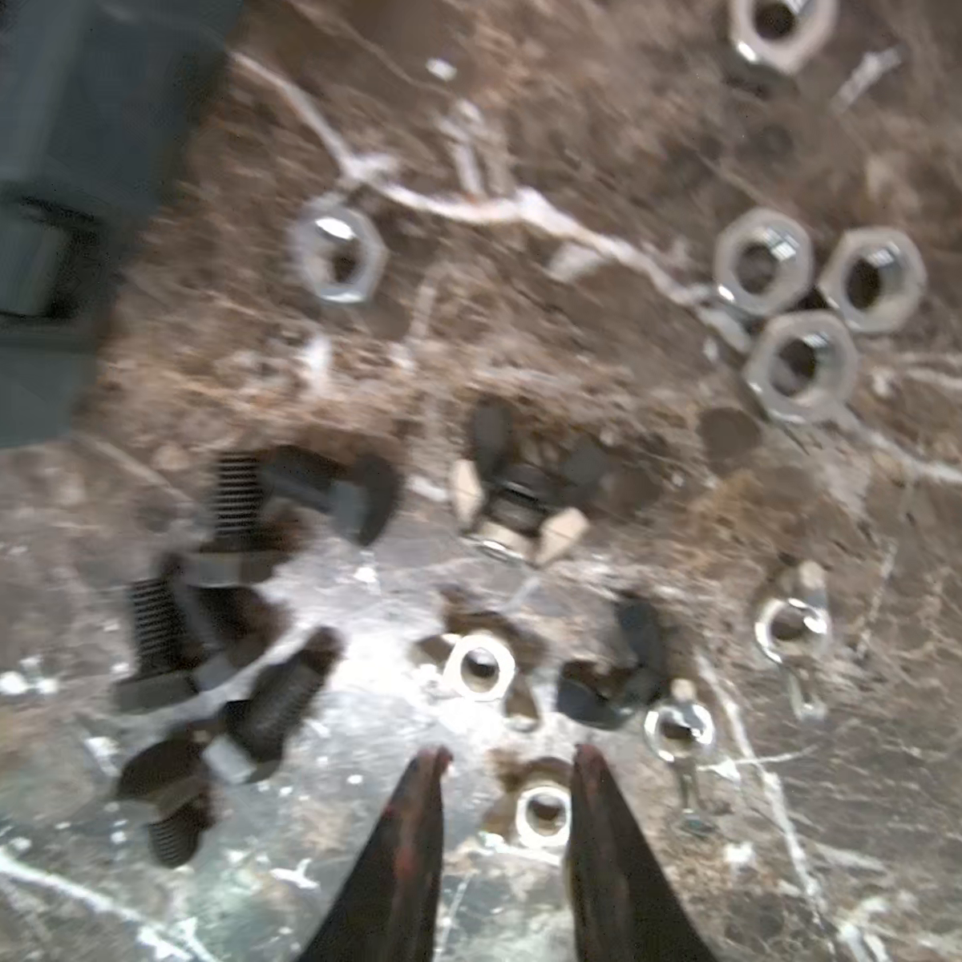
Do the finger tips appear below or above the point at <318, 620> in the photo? below
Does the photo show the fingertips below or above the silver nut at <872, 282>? below
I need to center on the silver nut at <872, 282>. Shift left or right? right
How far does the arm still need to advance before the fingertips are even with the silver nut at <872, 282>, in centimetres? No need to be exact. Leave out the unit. 7
